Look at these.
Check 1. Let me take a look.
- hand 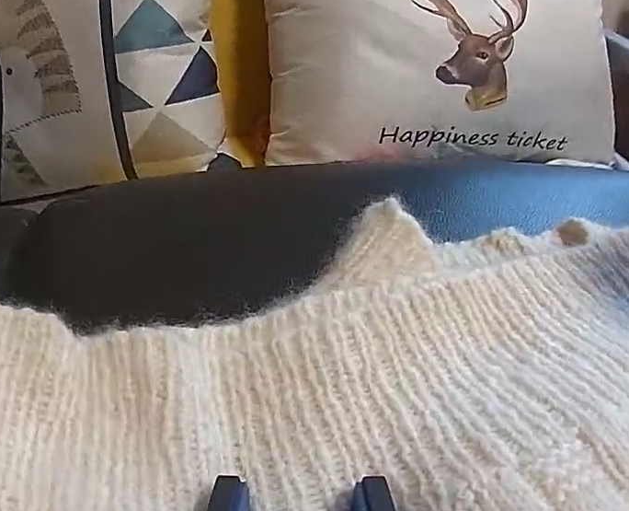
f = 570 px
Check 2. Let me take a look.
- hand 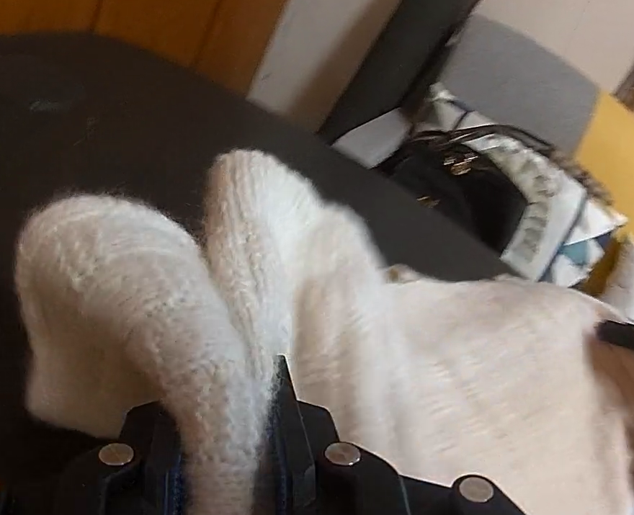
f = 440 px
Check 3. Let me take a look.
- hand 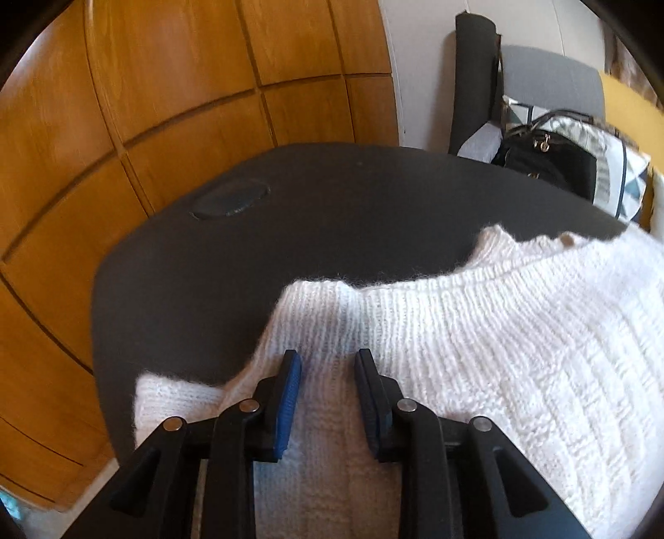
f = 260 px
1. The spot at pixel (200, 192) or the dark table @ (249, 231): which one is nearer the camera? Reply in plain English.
I'd say the dark table @ (249, 231).
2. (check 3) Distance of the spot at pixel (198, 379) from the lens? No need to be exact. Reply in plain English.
Looks like 0.15 m.
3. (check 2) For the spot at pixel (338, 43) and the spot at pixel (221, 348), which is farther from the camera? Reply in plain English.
Farther: the spot at pixel (338, 43)
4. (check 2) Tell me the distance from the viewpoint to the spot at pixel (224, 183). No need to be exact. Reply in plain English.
About 0.15 m.
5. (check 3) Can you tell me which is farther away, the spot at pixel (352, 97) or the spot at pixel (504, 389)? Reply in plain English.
The spot at pixel (352, 97) is more distant.
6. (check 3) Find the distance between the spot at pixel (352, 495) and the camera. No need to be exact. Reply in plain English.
I'd say 0.08 m.
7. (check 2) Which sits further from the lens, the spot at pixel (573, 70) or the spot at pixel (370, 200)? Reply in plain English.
The spot at pixel (573, 70), I'd say.
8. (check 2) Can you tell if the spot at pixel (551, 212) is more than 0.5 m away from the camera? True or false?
True
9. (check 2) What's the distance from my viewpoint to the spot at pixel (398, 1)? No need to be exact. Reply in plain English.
Its depth is about 1.12 m.
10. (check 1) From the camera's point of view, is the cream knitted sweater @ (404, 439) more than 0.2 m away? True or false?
False
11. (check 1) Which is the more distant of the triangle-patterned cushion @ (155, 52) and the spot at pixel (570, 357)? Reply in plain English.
The triangle-patterned cushion @ (155, 52) is farther.
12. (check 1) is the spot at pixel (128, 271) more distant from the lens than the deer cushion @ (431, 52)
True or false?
False
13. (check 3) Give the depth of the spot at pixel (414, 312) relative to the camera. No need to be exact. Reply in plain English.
Estimated at 0.13 m.
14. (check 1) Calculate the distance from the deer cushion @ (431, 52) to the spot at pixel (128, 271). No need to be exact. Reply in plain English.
Roughly 0.53 m.
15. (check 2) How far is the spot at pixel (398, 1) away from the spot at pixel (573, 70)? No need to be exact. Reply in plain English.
Just about 0.54 m.
